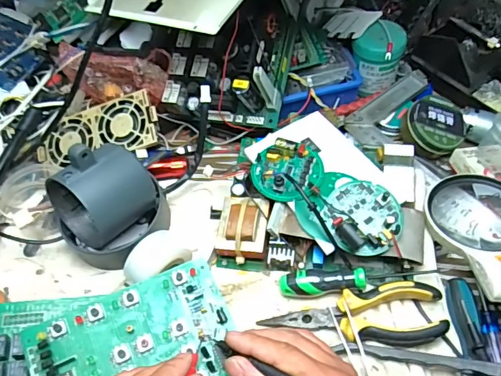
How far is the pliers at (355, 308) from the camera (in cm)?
40.0
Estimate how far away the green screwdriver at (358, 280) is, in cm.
42.3
